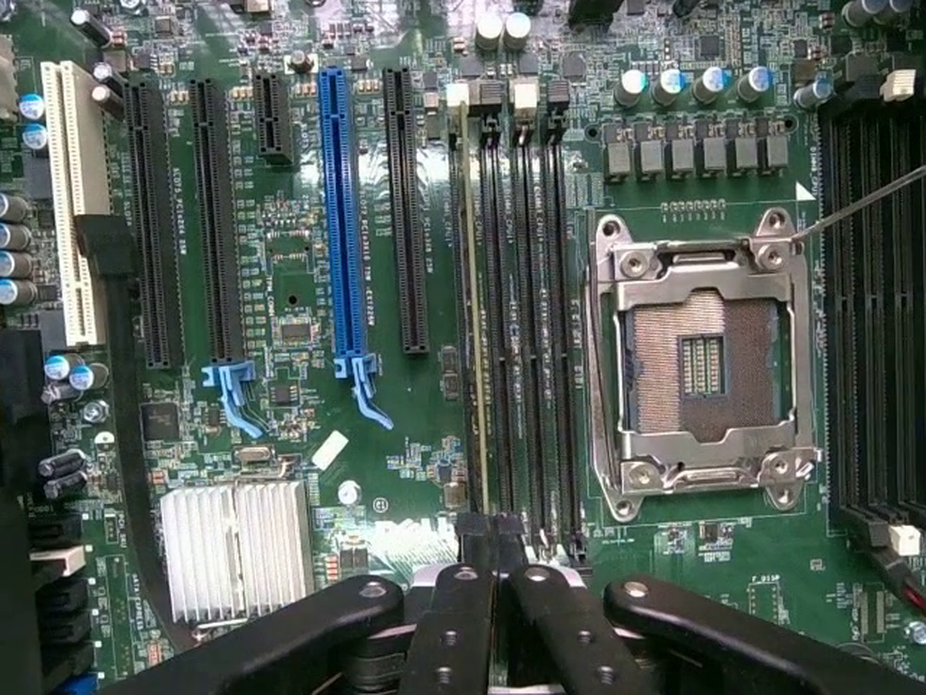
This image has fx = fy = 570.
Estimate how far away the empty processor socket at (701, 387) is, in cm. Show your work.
True size ≈ 8.4 cm
Edges: (692, 241), (708, 490)
Size in pixels = sqrt((708 - 692)^2 + (490 - 241)^2) = 250 px
Depth = focal length * true size / size in pixels = 570 * 8.4 / 250 = 19.2 cm
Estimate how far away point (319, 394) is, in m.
0.19
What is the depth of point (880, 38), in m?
0.19
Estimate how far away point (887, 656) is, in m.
0.20
